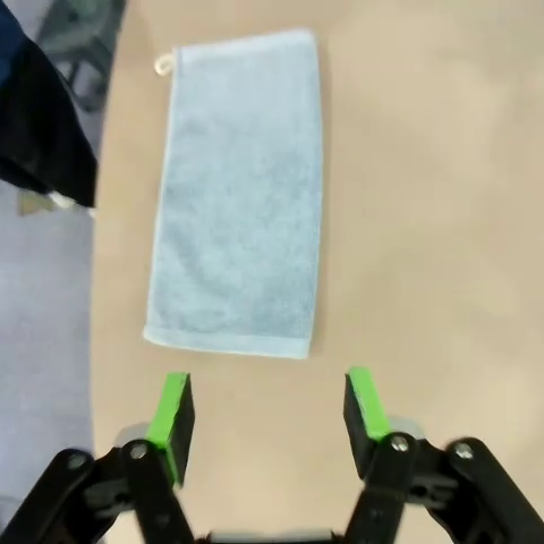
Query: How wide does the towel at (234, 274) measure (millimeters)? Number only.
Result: 174
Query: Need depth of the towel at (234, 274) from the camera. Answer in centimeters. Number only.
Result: 42.2
